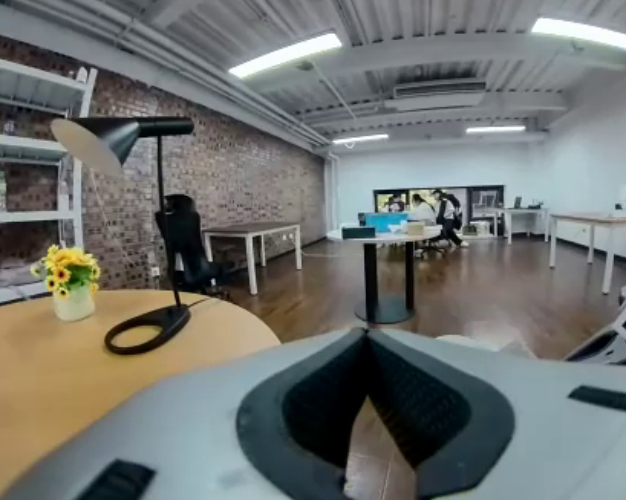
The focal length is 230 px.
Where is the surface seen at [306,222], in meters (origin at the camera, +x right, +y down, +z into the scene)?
(-0.165, -0.700, 5.947)

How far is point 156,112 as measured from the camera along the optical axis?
2.266 meters

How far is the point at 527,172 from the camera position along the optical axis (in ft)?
13.566

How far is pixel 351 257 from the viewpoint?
14.964ft

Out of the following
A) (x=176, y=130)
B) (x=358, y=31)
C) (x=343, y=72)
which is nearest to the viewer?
(x=176, y=130)

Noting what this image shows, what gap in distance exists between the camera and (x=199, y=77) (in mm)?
2298

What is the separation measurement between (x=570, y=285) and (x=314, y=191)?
5823 millimetres

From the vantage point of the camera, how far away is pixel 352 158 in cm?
612.6

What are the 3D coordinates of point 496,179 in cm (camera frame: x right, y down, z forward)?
(463.5, -168.0, 455.2)

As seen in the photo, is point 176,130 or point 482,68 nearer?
point 176,130

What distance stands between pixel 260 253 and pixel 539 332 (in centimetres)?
408.7

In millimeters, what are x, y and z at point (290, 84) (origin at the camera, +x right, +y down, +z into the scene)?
(-412, -2311, 2812)

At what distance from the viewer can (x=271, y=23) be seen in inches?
74.03

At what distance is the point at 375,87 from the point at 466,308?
3.770m

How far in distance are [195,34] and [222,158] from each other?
1.760m

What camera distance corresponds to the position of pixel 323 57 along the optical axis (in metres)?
2.477

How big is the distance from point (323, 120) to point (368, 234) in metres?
3.767

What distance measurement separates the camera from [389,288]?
107.11 inches

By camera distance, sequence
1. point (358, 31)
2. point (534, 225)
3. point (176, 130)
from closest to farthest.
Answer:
point (176, 130) < point (358, 31) < point (534, 225)

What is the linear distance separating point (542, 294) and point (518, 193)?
4336mm

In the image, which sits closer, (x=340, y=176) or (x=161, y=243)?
(x=161, y=243)

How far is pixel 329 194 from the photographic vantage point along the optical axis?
6.629 metres

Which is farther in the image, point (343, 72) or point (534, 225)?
point (534, 225)
